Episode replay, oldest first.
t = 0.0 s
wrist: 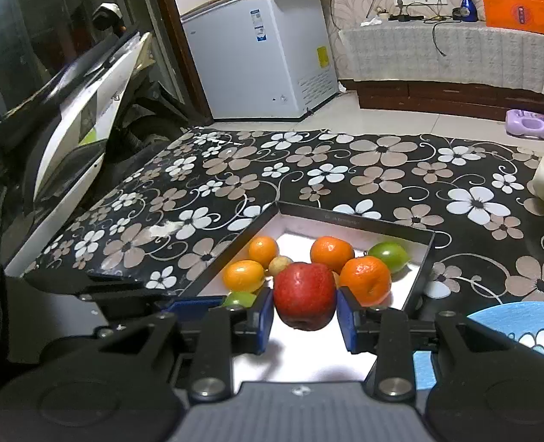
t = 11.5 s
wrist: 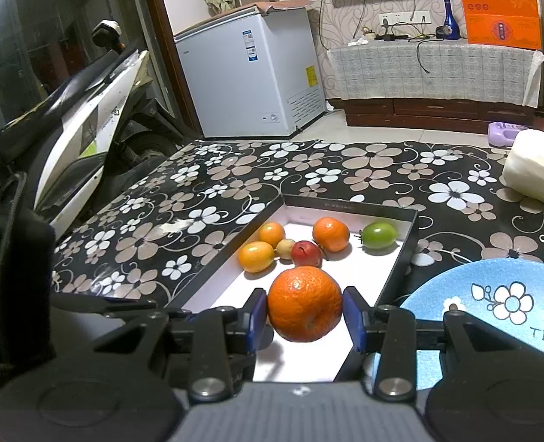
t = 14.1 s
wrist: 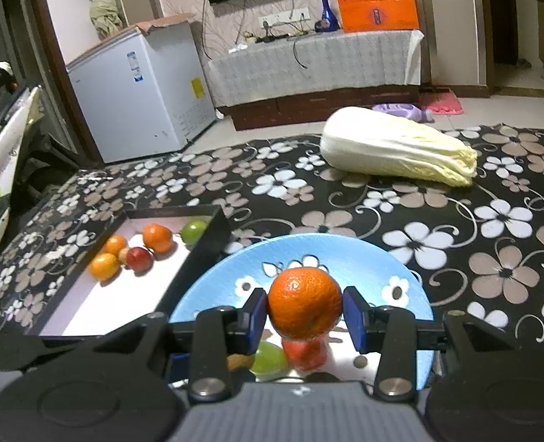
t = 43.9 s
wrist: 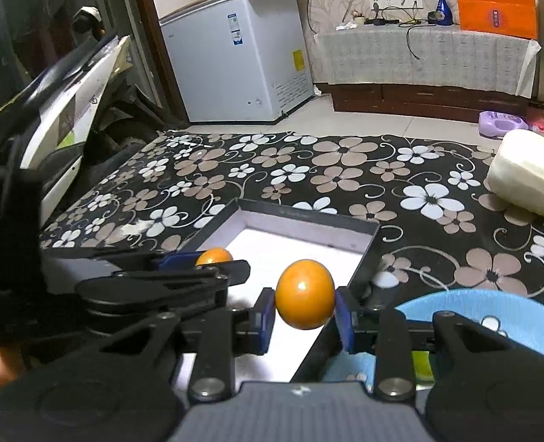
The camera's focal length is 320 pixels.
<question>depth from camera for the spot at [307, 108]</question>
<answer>2.046 metres</answer>
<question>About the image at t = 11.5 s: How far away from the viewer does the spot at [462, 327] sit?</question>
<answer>0.072 metres</answer>
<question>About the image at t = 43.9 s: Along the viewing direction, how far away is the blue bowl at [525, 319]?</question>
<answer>0.170 metres</answer>
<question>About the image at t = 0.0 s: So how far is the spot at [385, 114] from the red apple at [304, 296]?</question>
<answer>1.782 metres</answer>
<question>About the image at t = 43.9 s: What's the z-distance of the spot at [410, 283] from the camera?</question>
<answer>0.262 metres</answer>
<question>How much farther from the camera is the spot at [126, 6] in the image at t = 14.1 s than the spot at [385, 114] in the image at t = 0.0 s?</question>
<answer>0.261 metres</answer>
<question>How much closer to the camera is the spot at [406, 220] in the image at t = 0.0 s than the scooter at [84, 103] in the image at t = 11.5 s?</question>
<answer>0.670 metres</answer>
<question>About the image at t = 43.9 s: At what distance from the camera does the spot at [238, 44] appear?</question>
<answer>1.666 metres</answer>
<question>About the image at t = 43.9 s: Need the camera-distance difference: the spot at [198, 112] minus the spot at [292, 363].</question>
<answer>1.980 metres</answer>
